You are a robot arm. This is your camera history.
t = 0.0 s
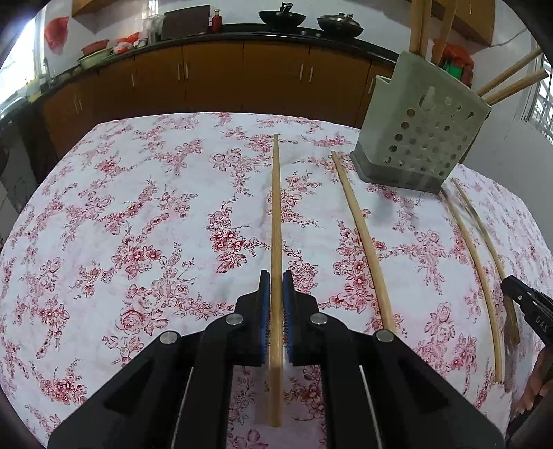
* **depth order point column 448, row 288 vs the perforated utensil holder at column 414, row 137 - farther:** The perforated utensil holder at column 414, row 137
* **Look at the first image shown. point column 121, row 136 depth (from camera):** 23.7 cm
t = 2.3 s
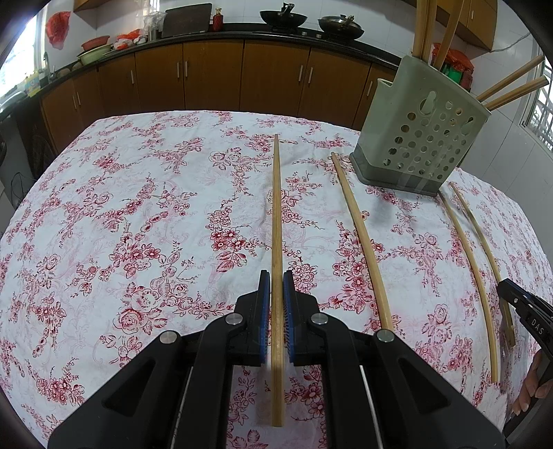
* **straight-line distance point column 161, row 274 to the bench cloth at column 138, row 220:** 5.5 cm
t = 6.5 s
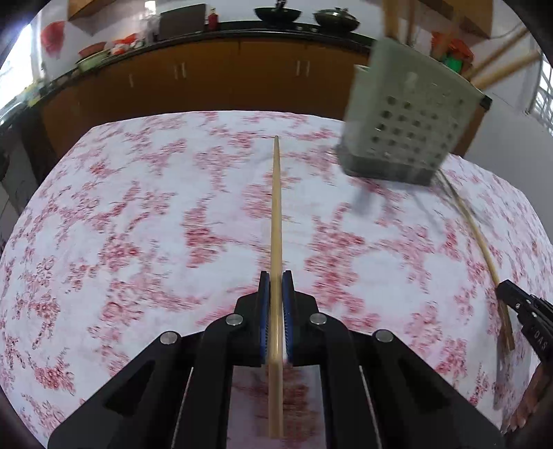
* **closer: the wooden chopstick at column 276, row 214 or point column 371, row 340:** Point column 371, row 340
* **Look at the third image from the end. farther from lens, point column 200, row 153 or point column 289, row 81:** Point column 289, row 81
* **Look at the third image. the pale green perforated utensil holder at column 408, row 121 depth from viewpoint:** 15.2 cm
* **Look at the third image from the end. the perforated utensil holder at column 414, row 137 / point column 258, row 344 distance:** 21.5 cm
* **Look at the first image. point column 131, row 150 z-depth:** 21.3 cm
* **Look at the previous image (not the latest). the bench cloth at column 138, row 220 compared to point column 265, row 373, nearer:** Point column 265, row 373
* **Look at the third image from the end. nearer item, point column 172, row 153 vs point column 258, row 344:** Point column 258, row 344
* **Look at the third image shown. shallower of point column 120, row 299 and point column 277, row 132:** Point column 120, row 299
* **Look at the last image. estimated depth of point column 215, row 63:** 96.7 cm
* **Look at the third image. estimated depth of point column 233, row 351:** 6.1 cm
